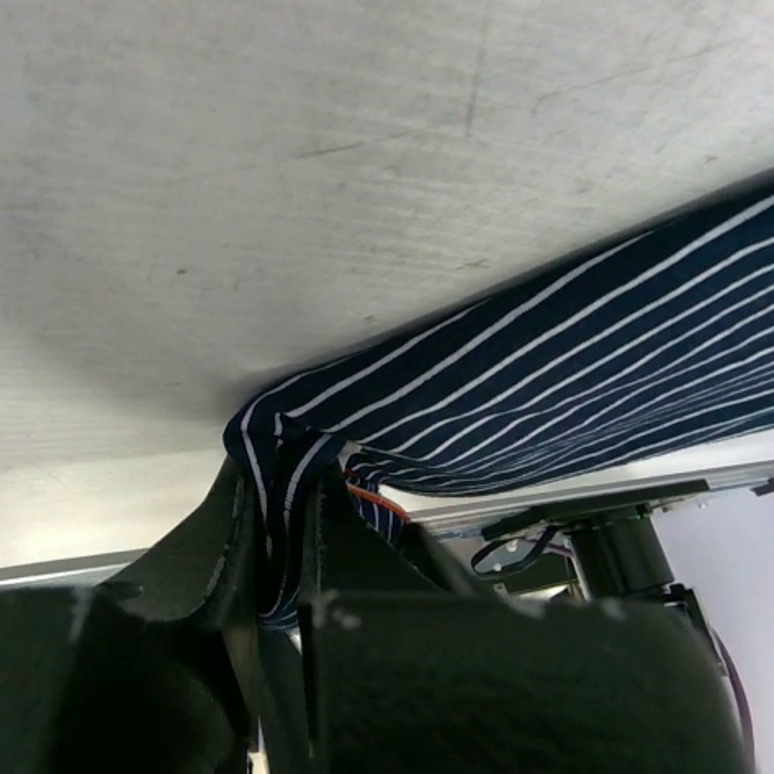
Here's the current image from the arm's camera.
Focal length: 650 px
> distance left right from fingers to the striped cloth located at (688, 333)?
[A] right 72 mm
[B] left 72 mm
A
